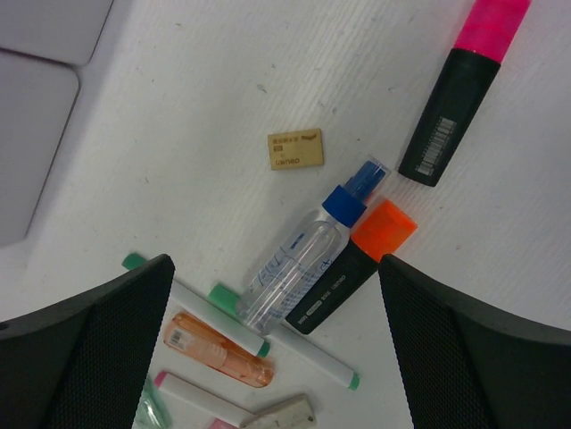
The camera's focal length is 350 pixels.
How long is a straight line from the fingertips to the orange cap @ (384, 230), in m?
0.089 m
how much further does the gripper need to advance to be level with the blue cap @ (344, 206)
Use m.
0.056 m
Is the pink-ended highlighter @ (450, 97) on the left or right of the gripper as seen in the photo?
Right
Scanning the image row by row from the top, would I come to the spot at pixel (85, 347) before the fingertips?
No
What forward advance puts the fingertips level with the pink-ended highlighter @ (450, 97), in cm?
9.1 cm
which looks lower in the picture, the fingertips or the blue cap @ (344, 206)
The fingertips
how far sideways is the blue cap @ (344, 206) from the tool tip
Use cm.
Right 3.9 cm
